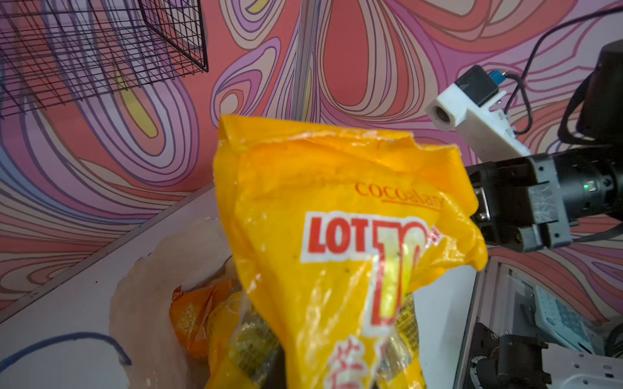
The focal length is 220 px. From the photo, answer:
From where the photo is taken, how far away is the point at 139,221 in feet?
1.753

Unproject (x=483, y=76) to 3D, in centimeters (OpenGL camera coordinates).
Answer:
(14.5, 9.0, -18.5)

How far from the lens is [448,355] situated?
0.459m

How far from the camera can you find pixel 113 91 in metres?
0.380

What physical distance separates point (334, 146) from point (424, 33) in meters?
0.549

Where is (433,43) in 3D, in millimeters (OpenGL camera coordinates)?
(260, 295, -468)

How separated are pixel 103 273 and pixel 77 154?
23.0cm

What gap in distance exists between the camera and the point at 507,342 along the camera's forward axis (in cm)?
37.4

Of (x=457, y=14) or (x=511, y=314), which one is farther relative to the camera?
(x=511, y=314)

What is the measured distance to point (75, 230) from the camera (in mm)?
436

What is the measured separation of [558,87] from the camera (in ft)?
1.277

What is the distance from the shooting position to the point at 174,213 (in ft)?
1.828

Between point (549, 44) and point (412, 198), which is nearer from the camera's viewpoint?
point (412, 198)

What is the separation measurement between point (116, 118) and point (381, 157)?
0.514 m

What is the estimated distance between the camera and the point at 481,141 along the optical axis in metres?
0.195

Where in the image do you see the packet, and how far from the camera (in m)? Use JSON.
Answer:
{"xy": [320, 219], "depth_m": 0.056}

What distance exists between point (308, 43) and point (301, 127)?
694 millimetres

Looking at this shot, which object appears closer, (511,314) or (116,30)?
(116,30)
